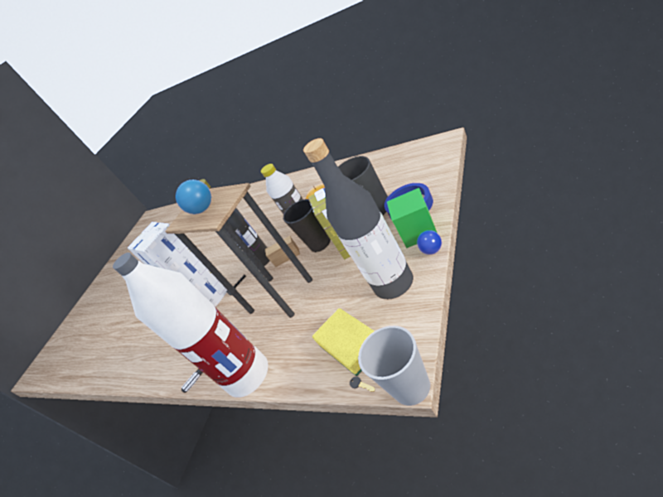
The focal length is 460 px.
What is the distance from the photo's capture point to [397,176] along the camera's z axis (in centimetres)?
102.4

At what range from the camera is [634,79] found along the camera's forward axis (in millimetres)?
1912

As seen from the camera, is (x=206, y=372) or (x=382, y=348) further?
(x=206, y=372)

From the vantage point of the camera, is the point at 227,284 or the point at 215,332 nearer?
the point at 215,332

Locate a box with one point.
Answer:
(176,259)

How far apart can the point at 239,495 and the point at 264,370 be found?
0.85 m

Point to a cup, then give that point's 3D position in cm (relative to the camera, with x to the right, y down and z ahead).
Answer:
(391, 359), at (8.5, 15.7, 64.7)

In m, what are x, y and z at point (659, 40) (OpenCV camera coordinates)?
(1.452, -0.923, 2.016)

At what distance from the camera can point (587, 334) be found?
1.26 metres

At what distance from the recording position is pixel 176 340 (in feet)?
2.22

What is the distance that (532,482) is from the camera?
108.0 cm

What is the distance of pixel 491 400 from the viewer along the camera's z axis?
4.128ft

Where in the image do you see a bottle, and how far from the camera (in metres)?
(192, 325), 0.673 metres

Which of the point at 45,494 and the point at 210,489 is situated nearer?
the point at 210,489

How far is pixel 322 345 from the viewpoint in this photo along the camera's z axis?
29.08 inches

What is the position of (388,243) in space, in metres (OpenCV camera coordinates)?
(0.089, -0.007, 0.716)

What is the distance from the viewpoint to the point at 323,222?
846mm

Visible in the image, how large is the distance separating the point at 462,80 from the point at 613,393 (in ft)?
6.42

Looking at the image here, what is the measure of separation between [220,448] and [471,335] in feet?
3.06

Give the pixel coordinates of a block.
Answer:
[278,253]

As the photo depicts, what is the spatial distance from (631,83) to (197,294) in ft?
6.70
